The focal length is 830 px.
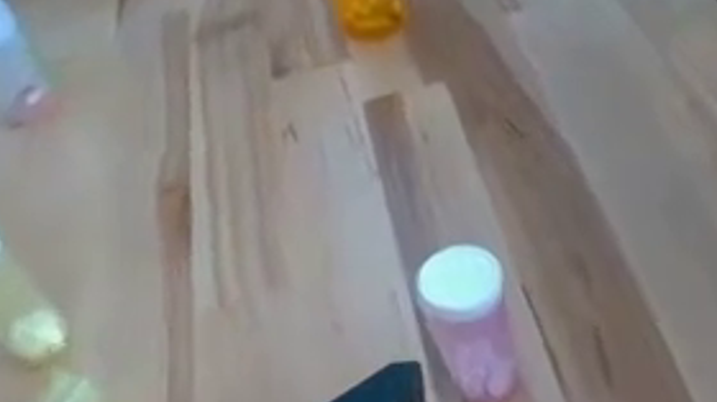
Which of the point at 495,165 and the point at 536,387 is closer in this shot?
the point at 536,387

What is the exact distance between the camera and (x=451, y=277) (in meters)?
0.262

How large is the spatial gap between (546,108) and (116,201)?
0.689 feet

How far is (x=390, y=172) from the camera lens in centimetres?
39.9

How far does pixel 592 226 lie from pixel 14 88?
315 millimetres

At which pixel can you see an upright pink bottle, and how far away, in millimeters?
(462,313), 255 millimeters

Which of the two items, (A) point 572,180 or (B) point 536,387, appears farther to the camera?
(A) point 572,180

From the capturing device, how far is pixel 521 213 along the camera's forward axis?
359mm

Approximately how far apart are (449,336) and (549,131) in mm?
159

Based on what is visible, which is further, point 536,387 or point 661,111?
point 661,111

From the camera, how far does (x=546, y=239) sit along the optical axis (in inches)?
13.56

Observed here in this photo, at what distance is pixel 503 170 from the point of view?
381 mm

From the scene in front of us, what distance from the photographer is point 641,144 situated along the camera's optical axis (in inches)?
14.59

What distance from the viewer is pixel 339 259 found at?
0.366m

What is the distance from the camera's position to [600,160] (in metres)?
0.370

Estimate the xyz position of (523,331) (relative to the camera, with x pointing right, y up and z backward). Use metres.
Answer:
(0.064, -0.050, -0.314)

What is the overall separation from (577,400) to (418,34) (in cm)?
25.4

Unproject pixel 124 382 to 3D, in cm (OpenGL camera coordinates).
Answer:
(-8.8, -7.1, -34.8)
